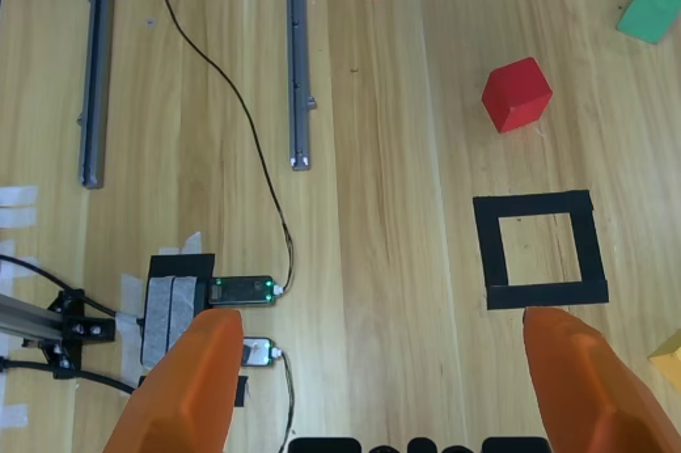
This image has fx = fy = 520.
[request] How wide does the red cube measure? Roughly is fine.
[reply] I'd estimate 0.05 metres.
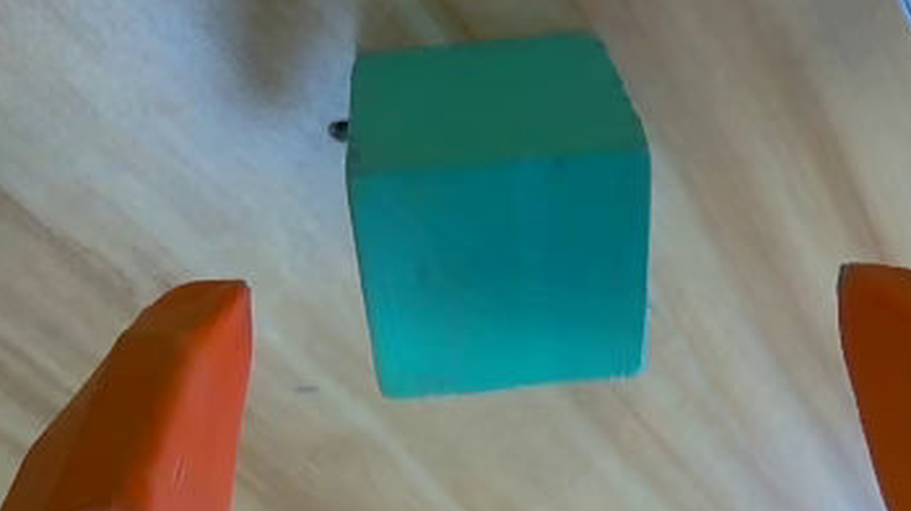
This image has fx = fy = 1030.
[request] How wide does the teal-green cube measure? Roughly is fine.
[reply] I'd estimate 0.04 metres.
